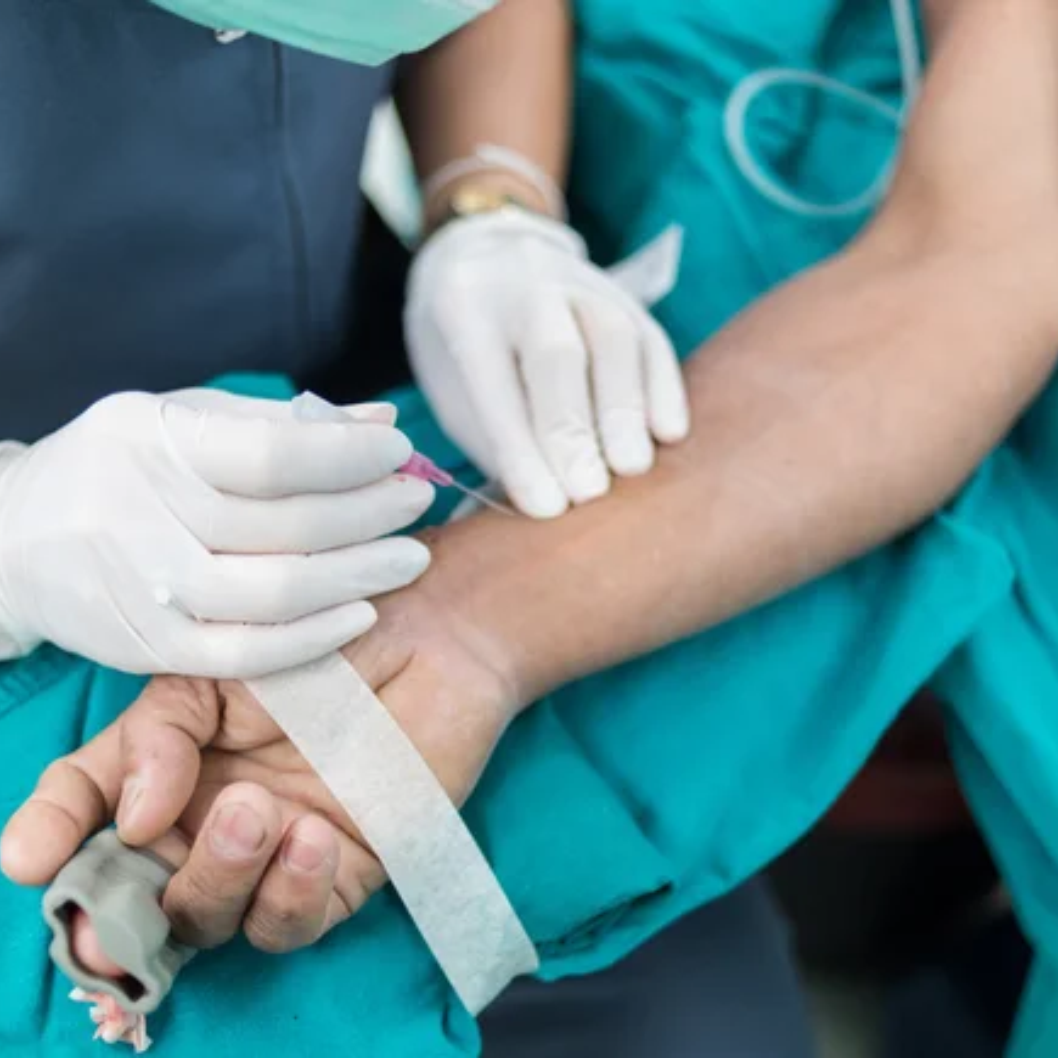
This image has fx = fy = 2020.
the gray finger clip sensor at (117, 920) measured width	4 cm
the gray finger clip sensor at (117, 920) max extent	6 cm
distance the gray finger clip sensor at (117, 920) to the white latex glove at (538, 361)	29 cm
